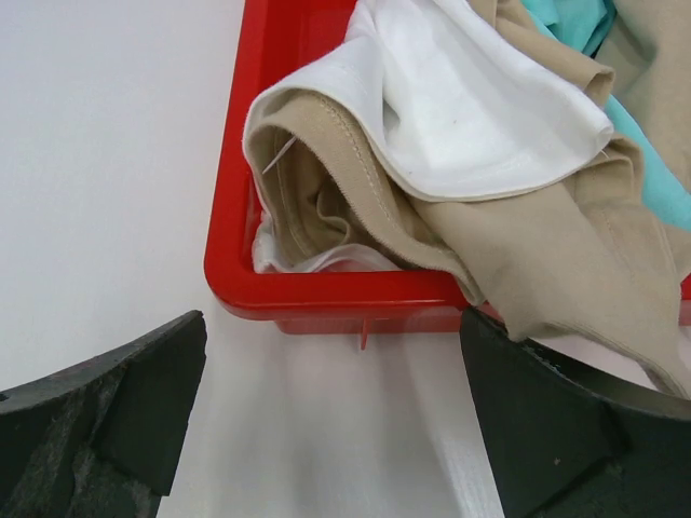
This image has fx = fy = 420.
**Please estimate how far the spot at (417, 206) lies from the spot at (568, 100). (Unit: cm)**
roughly 6.5 cm

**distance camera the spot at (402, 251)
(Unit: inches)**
5.7 in.

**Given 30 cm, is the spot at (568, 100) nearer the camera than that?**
Yep.

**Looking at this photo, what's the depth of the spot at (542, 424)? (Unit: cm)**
The depth is 9.2 cm.

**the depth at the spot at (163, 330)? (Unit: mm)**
I'd estimate 120 mm.

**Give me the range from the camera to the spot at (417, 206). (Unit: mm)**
That's 159 mm.

